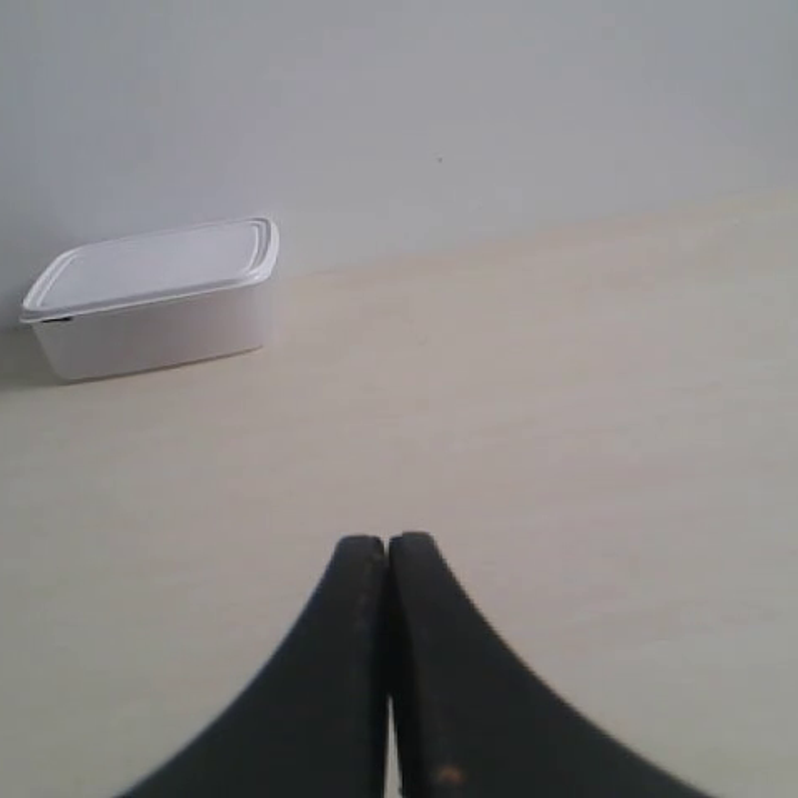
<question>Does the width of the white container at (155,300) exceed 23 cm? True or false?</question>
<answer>False.</answer>
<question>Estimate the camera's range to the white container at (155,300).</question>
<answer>Around 57.8 cm.</answer>
